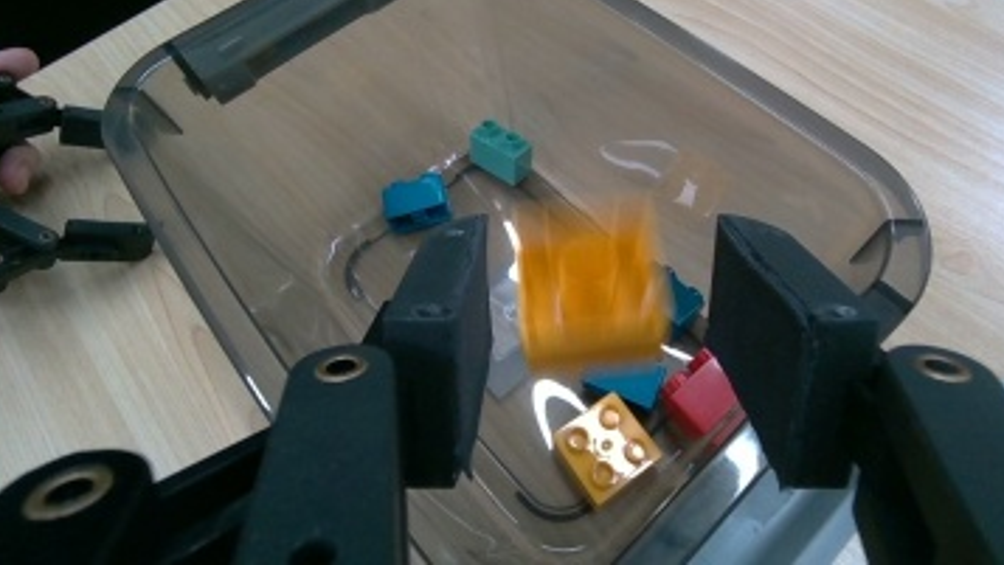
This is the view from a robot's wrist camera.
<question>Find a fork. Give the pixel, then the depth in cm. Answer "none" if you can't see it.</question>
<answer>none</answer>
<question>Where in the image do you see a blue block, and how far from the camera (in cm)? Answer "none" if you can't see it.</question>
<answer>(414, 203), 30.8 centimeters</answer>
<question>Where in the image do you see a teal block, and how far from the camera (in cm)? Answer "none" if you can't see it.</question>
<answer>(502, 150), 31.7 centimeters</answer>
